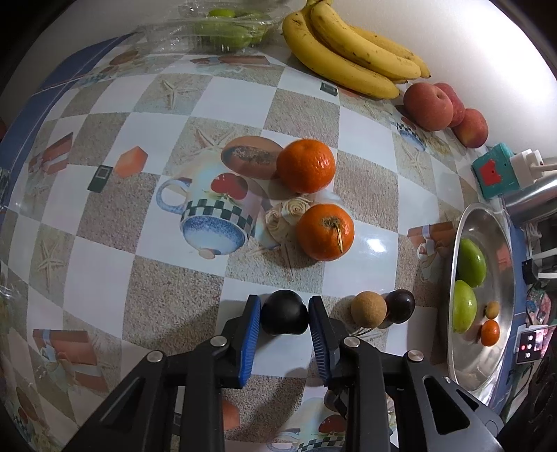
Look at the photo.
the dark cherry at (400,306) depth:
139mm
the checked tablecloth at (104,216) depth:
121mm
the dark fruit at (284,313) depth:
115mm
